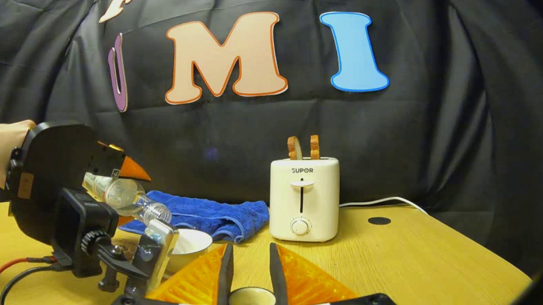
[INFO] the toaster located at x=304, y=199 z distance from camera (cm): 36
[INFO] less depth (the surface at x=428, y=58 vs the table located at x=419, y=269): table located at x=419, y=269
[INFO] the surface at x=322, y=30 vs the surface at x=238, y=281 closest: surface at x=238, y=281
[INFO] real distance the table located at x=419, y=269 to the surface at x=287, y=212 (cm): 25
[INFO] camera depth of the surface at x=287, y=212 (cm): 37
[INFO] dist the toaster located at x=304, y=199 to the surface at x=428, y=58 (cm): 59
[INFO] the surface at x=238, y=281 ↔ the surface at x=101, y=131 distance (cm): 88
